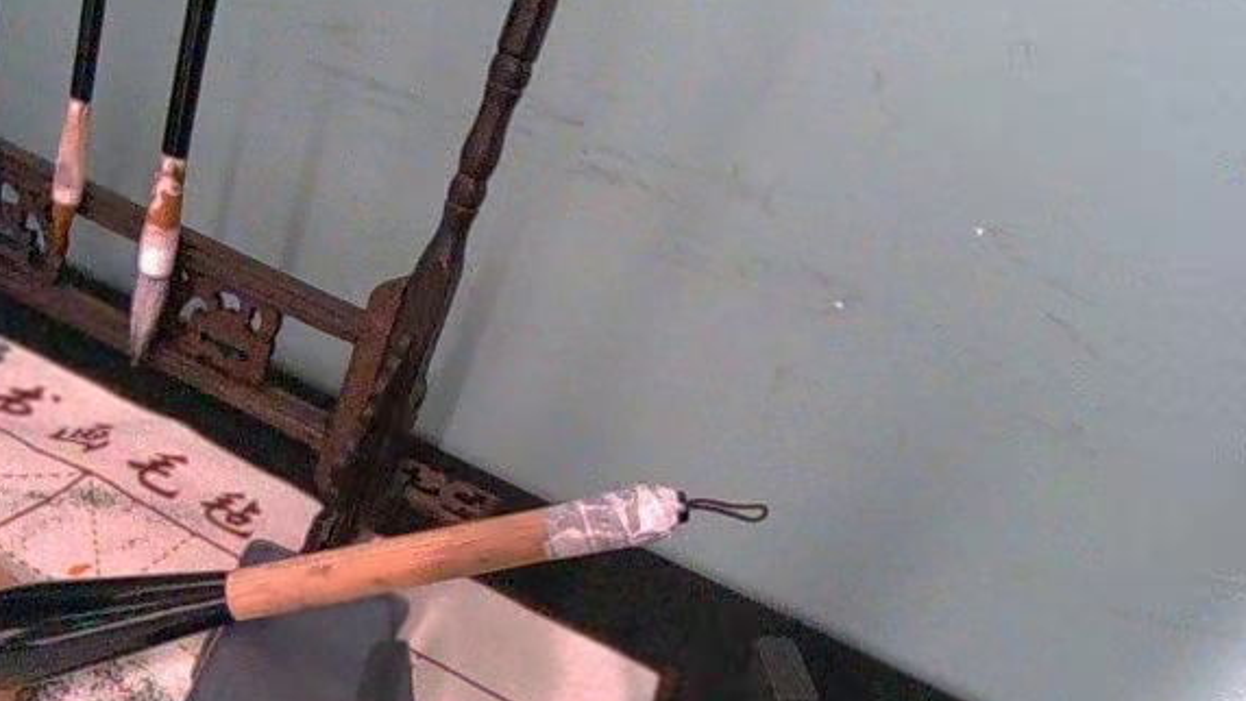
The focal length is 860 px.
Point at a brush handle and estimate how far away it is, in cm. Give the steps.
Pixel: (639, 514)
Endpoints: (228, 599), (682, 506)
Apparent size = √((682 - 228)² + (599 - 506)²) = 463 px
Actual size ≈ 11.5 cm
Depth = focal length × actual size / apparent size = 860 × 11.5 / 463 = 21.4 cm
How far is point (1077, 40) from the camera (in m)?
0.325
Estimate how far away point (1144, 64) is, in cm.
32.2
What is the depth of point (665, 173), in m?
0.385
